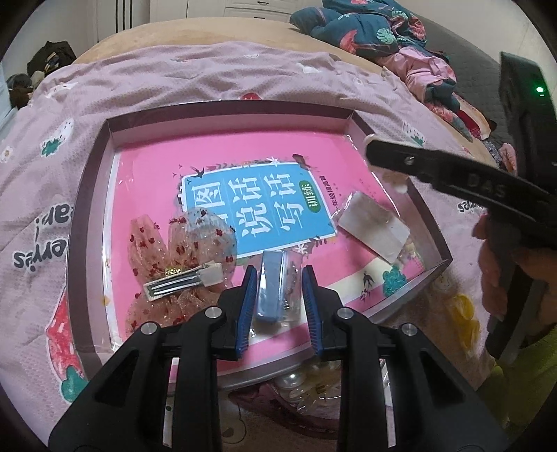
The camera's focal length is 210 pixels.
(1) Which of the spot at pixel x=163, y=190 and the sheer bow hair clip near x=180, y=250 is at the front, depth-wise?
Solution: sheer bow hair clip near x=180, y=250
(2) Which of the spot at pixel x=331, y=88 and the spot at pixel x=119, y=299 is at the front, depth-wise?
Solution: spot at pixel x=119, y=299
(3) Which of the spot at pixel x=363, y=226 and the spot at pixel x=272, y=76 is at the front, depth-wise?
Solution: spot at pixel x=363, y=226
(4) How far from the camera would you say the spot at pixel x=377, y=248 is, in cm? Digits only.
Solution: 18.3
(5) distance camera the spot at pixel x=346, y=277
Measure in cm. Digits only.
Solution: 16.6
